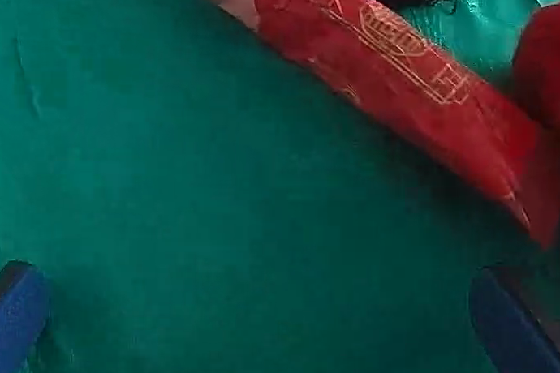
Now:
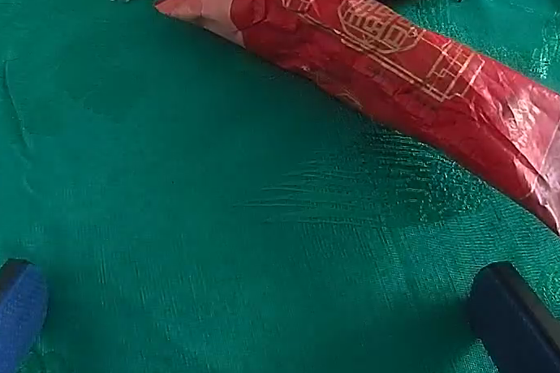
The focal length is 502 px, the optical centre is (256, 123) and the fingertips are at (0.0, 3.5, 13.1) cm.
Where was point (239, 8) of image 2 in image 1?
out of view
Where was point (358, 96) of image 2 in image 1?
[360, 92]
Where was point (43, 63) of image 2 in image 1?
[54, 40]
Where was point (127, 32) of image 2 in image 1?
[138, 16]
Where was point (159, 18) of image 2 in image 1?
[171, 4]
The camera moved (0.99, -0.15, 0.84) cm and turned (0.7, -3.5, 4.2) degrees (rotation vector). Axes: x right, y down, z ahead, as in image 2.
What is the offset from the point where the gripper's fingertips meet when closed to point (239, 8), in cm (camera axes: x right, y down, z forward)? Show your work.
Same point in image 1: out of view, so can't triangulate
Estimated depth ≈ 13.8 cm
Right of the camera = (x − centre x) × depth / focal length = (239 − 256) × 13.8 / 502 = -0.5 cm
Down from the camera = (y − centre y) × depth / focal length = (8 − 123) × 13.8 / 502 = -3.2 cm
Offset = (right, down, depth) − fingertips = (-0.5, -3.2, 13.8) − (0.0, 3.5, 13.1) = (-0.5, -6.7, 0.7) cm
If I closed now, would that point be between the fingertips? no
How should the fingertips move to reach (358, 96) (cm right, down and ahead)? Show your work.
Same point in image 1: (360, 92)
Lens distortion: small
Without the rotation = (360, 92) rotated by (-0.7, 3.5, -4.2) degrees = (390, 89)
Parallax in x = 390 − 358 = 32 px
Pixels from centre = 390 − 256 = 134 px
Depth = (focal length × move right − pixels from centre × move ahead) / parallax = (502 × 0.99 − 134 × 0.84) / 32 = (496.98 − 112.56) / 32 = 384.42 / 32 = 12.0 cm
Right of the camera = (x − centre x) × depth / focal length = (358 − 256) × 12.0 / 502 = 2.4 cm
Down from the camera = (y − centre y) × depth / focal length = (96 − 123) × 12.0 / 502 = -0.6 cm
Offset = (right, down, depth) − fingertips = (2.4, -0.6, 12.0) − (0.0, 3.5, 13.1) = (2.4, -4.1, -1.1) cm
If I closed now, would that point be between the fingertips? no
